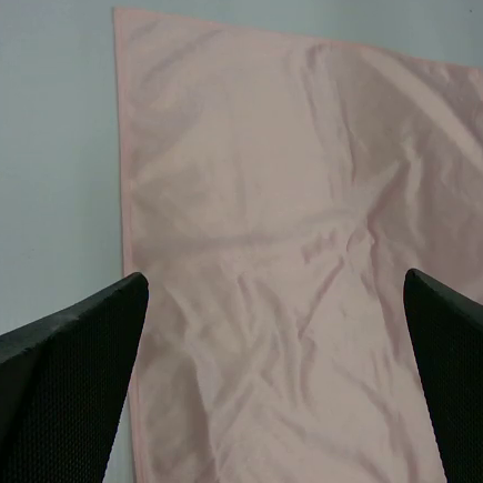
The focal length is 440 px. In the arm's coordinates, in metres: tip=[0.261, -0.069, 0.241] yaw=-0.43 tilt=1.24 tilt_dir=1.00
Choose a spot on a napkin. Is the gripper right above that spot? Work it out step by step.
Napkin: pixel (314, 228)
Where the gripper would land: (168, 331)
Gap right in the image: about 0.136 m
Gap up in the image: about 0.103 m
Image right, in the arm's axes = (cos(yaw), sin(yaw)) = (cos(-0.43), sin(-0.43)) = (0.909, -0.417)
Image up, in the arm's axes = (-sin(yaw), cos(yaw)) = (0.417, 0.909)
Move = gap right * image right + gap up * image up = 0.136 * (0.909, -0.417) + 0.103 * (0.417, 0.909) = (0.167, 0.037) m
New position = tip + move = (0.261, -0.069) + (0.167, 0.037) = (0.428, -0.032) m
Length of the move = sqrt(0.167^2 + 0.037^2) = 0.171 m
Lined up (within 0.02 m)? 0.171 >= 0.02, so no
